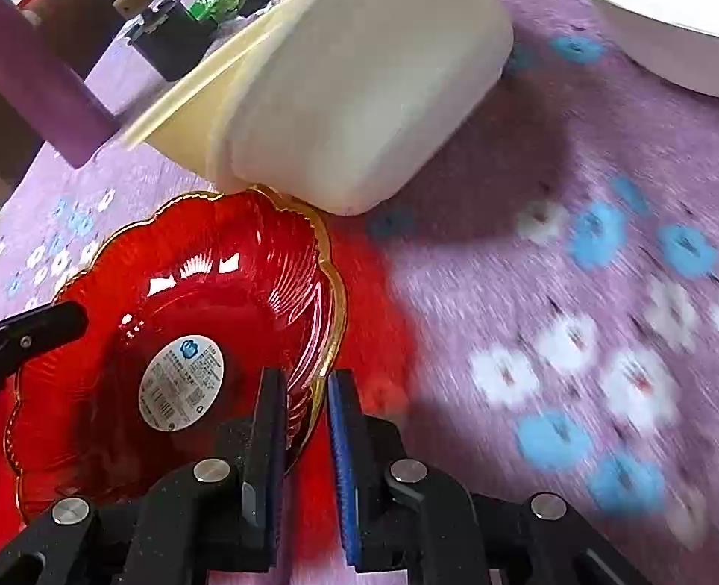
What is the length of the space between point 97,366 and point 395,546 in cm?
16.6

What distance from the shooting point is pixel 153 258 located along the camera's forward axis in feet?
0.61

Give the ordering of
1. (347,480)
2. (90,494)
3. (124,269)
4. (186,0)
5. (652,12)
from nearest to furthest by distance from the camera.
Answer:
(347,480)
(652,12)
(90,494)
(124,269)
(186,0)

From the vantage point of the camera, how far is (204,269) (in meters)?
0.19

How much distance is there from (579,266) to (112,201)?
0.30 m

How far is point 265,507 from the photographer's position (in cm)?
7.3

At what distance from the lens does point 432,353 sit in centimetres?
15.0

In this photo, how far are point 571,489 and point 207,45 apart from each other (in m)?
0.40

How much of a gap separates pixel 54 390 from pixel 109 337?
0.04 meters

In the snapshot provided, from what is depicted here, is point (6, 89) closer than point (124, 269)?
No

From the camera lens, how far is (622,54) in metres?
0.17

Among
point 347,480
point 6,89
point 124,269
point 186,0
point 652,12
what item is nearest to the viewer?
point 347,480

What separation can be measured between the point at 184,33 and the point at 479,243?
0.32 meters

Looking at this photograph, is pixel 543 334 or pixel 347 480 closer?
pixel 347 480

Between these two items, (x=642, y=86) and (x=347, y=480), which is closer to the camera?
(x=347, y=480)

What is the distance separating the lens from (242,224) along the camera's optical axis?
0.18 m

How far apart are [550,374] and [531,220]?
0.06 m

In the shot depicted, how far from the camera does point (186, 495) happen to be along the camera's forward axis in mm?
70

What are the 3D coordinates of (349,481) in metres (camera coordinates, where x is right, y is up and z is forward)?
(-0.001, -0.035, 0.079)

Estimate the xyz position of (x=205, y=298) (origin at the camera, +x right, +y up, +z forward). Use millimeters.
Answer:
(-63, -3, 182)

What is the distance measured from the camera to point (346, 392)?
10.8cm

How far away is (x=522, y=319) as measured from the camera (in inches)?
5.56

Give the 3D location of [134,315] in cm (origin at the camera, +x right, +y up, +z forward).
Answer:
(-10.0, -1.1, 18.9)
